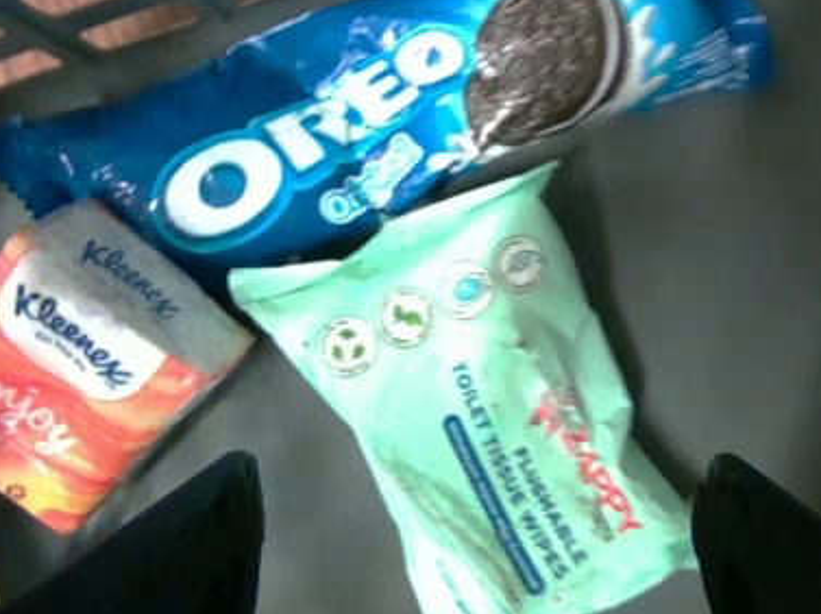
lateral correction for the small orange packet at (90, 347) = Left.
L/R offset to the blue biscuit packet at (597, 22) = Right 0.031 metres.
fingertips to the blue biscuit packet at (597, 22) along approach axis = 0.111 metres.
